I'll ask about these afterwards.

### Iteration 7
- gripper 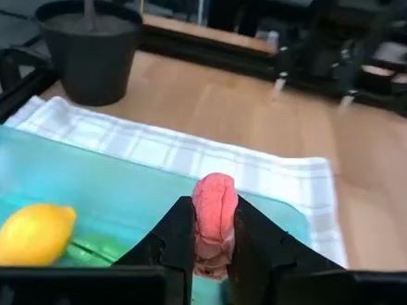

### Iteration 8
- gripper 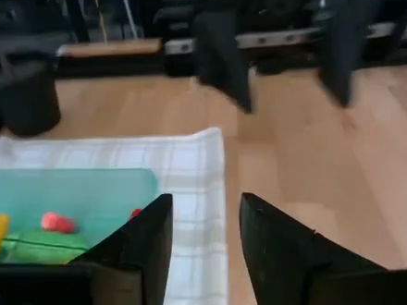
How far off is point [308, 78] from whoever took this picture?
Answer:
53.1 centimeters
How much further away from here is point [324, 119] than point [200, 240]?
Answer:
14.9 centimeters
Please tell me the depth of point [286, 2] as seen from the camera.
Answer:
23.9 centimeters
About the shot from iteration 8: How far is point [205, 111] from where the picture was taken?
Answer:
47.1 centimeters
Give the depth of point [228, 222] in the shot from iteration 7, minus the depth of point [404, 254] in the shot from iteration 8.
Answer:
-19.2 centimeters
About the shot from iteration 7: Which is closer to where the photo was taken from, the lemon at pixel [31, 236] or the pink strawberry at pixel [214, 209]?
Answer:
the pink strawberry
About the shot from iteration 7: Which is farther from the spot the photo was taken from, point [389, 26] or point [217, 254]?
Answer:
point [389, 26]
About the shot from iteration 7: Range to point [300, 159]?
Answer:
34.7 centimeters
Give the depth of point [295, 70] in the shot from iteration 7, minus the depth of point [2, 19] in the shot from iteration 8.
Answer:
-242.4 centimeters
